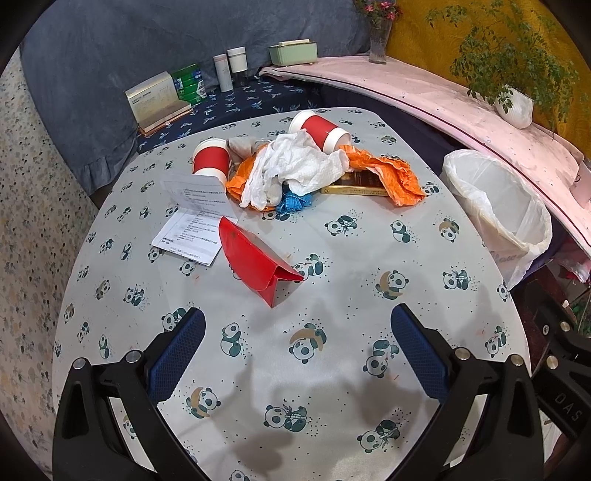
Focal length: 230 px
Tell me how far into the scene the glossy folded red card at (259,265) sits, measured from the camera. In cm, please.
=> 19.7 cm
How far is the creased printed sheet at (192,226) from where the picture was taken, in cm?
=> 28.1 cm
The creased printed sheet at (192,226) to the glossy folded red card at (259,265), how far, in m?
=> 0.141 m
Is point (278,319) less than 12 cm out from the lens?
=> No
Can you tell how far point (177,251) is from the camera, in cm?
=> 25.0 cm
